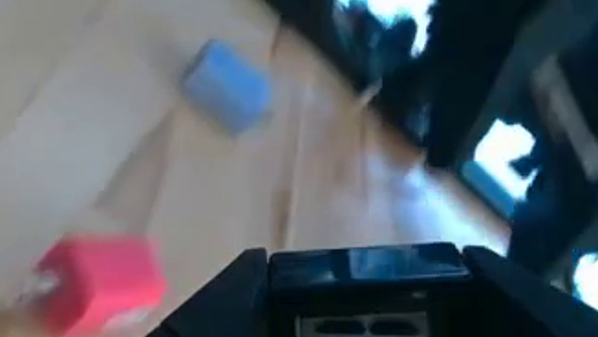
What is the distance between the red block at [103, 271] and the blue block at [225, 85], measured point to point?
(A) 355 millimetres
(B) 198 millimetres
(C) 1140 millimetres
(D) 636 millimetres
B
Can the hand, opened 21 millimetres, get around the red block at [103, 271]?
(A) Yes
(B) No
B
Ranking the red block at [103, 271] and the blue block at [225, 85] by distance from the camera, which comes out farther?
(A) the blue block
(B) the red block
A
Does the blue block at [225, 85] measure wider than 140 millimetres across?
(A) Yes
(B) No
B
